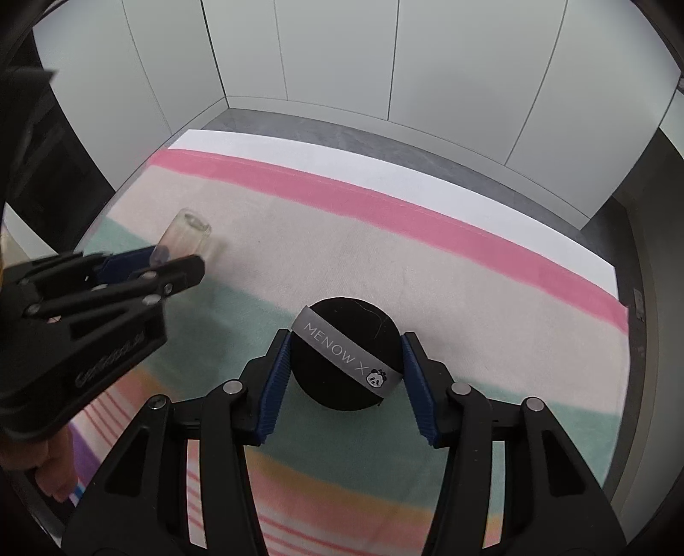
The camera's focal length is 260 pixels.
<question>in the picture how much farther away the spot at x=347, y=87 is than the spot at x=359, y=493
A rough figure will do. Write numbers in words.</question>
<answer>Seventy centimetres.</answer>
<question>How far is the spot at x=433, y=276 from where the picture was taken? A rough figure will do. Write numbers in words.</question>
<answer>Sixteen centimetres.</answer>
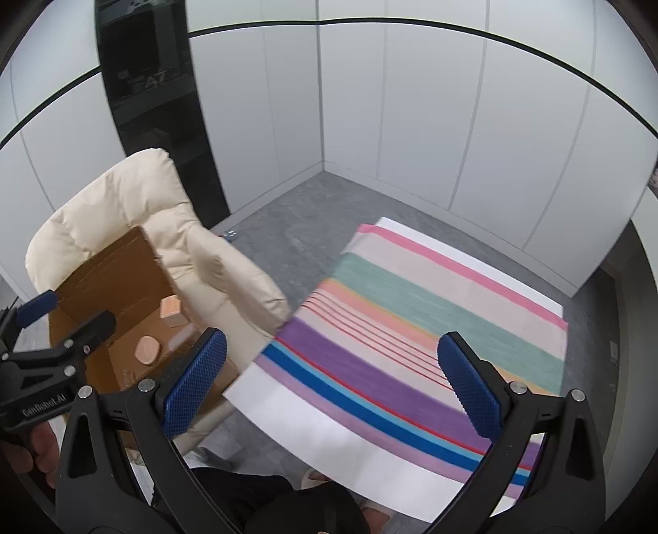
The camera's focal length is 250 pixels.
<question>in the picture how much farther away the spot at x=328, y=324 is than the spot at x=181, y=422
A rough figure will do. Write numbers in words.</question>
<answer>Thirty-seven centimetres.</answer>
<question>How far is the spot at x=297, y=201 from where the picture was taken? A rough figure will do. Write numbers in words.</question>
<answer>One hundred forty-four centimetres.</answer>
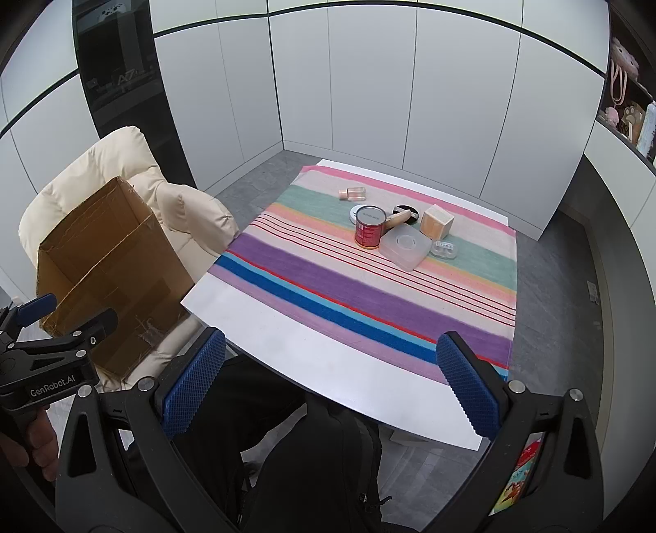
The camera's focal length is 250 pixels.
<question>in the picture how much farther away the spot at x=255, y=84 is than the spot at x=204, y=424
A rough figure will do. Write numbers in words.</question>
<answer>Ninety-three centimetres.</answer>
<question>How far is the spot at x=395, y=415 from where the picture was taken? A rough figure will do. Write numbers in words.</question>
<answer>Twenty-eight centimetres.</answer>
